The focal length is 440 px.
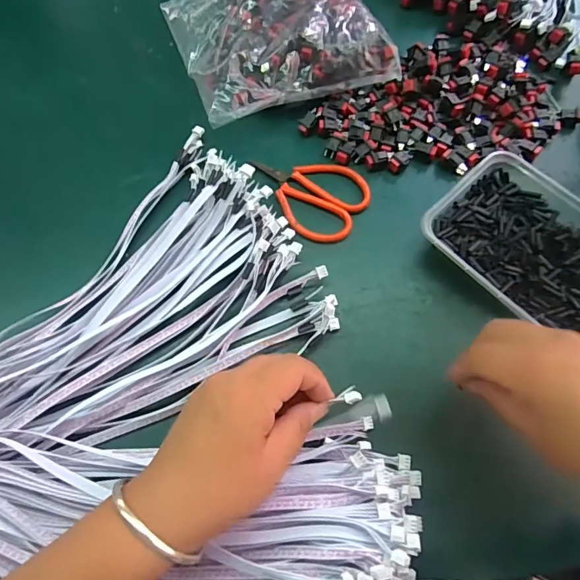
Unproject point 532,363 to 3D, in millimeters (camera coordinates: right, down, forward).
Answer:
(126, 38, 233)

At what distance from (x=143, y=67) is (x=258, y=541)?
1.499ft

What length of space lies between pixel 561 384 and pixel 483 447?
0.382 ft

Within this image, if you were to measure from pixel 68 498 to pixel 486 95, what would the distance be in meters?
0.473

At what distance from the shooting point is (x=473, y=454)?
321 millimetres

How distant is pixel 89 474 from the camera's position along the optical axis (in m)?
0.300

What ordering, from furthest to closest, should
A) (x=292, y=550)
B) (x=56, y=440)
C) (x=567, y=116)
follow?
(x=567, y=116) > (x=56, y=440) > (x=292, y=550)

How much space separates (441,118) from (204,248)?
0.835ft

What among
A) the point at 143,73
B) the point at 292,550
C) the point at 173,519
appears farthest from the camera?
the point at 143,73

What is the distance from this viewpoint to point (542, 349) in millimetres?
235

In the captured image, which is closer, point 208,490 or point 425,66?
point 208,490

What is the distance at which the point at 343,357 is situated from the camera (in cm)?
34.7

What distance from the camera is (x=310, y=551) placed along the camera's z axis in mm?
266

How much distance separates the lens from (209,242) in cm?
36.9

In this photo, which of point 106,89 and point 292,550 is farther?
point 106,89

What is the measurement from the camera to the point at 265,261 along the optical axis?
361mm

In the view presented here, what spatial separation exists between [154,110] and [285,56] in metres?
0.144

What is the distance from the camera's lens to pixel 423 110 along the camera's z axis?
41.7cm

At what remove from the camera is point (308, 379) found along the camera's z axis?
0.857ft

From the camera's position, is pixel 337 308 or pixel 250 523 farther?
pixel 337 308

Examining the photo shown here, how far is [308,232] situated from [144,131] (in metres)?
0.205

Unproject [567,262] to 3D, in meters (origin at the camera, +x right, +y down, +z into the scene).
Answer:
(0.218, -0.022, 0.351)

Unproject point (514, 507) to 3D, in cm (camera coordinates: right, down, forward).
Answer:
(15.3, 14.8, 31.0)
